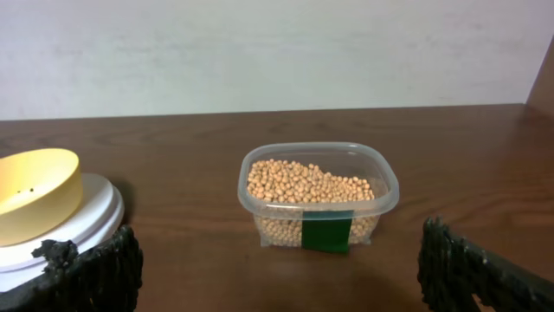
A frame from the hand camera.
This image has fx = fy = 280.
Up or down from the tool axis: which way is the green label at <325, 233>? To aim directly at the green label at <325, 233>, the end effector must shift, in its own frame, down.
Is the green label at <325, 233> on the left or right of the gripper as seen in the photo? Right, that's it.
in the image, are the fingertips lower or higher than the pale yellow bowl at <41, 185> The fingertips are lower in the image.
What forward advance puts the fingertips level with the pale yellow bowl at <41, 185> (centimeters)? 20.5 cm more.
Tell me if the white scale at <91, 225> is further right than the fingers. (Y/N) N
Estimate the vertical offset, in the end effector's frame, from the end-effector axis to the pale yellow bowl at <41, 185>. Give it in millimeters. Shift 95 mm down.
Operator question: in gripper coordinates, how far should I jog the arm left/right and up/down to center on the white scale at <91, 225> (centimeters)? Move the gripper 18.9 cm to the left and 11.4 cm down.
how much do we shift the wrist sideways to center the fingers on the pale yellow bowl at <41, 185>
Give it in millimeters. 272 mm to the left, more or less.
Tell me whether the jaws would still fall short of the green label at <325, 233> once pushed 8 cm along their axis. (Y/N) Y
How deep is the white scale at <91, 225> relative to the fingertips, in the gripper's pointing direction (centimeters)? Roughly 15.6 cm.
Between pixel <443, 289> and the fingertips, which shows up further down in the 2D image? In the 2D image, pixel <443, 289> appears further down.
